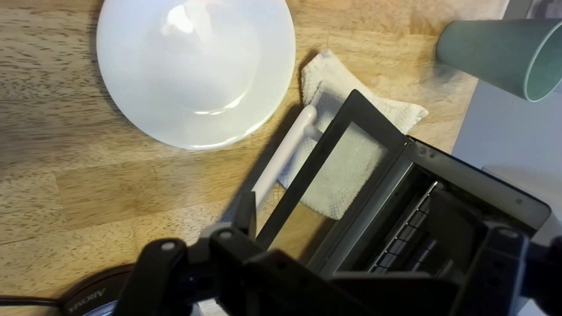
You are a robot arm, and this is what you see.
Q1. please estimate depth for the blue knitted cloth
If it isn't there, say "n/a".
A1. n/a

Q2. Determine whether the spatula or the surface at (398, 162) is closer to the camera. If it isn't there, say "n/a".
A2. n/a

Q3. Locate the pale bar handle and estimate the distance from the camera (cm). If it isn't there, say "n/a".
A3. (285, 149), 34.5 centimetres

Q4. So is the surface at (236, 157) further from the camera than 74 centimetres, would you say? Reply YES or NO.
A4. NO

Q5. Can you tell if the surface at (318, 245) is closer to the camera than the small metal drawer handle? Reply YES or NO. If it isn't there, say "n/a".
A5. n/a

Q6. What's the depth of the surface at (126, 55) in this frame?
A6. 24.7 centimetres

